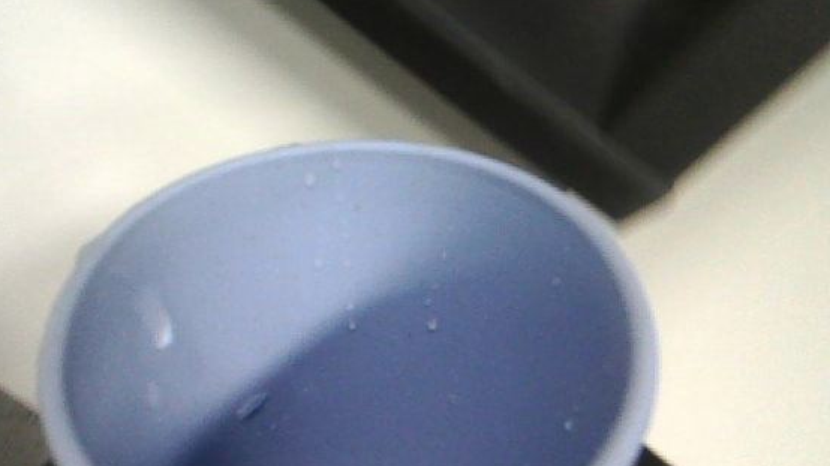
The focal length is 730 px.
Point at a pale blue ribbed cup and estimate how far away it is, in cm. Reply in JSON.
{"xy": [348, 373], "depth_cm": 15.9}
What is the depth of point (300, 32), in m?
0.347
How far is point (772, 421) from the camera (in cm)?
40.5
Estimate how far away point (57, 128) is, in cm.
38.0
